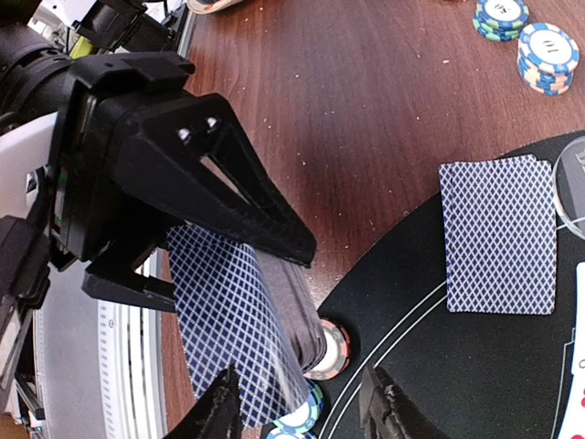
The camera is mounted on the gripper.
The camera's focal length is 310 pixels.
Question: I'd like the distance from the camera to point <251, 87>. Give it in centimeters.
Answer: It's roughly 27.8 centimeters from the lens.

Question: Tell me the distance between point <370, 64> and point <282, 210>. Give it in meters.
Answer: About 0.164 meters apart.

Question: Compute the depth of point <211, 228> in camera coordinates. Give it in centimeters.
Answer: Around 9.7 centimeters.

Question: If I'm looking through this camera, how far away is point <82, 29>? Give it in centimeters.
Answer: Roughly 27.8 centimeters from the viewpoint.

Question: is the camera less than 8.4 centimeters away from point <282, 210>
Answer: no

